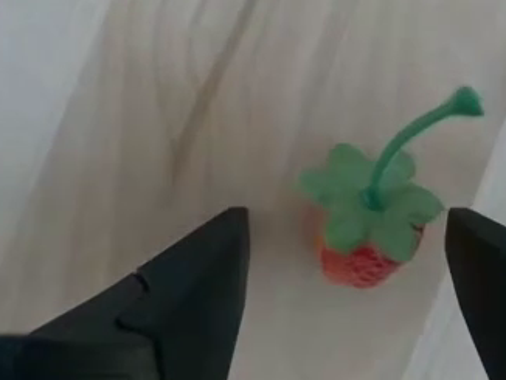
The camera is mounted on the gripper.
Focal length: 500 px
Suppose a sheet of paper hides the photo's left half. Would most of the small red strawberry at column 362, row 261 be hidden?
no
Which side of the photo, top or bottom, should a crop start from so that the long stem at column 412, row 127 disappears before the small red strawberry at column 362, row 261?
top
